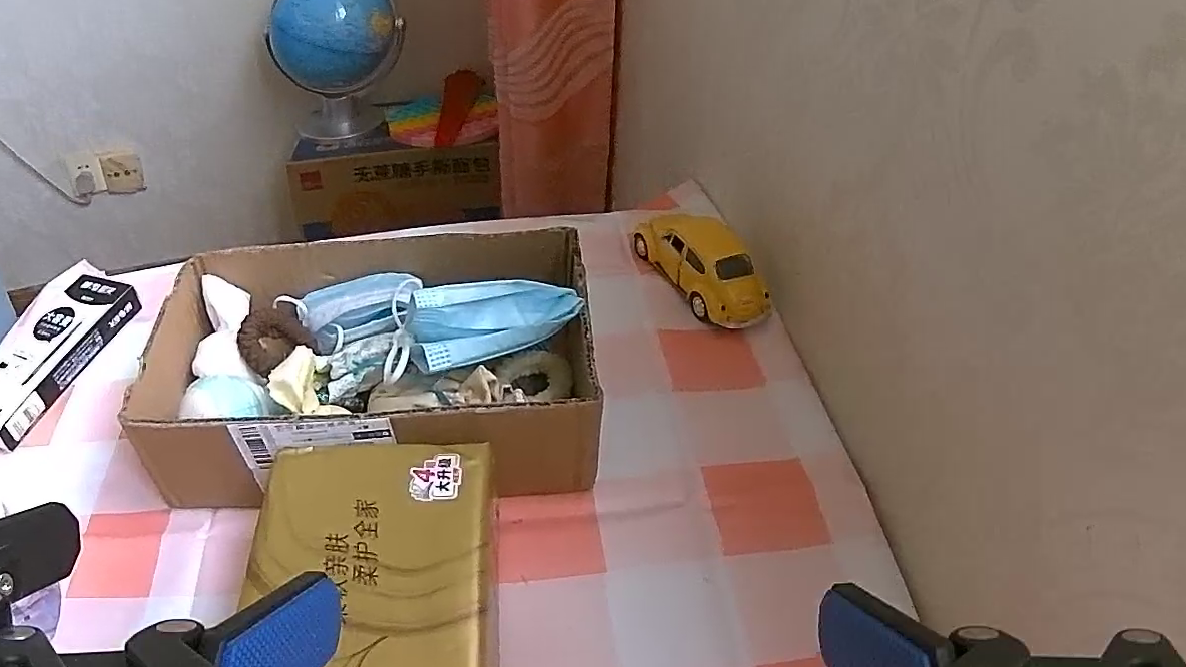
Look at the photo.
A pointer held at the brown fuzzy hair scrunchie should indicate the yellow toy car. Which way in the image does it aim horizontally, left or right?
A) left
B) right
B
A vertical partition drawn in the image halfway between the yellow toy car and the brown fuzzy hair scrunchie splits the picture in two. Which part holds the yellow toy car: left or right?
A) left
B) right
B
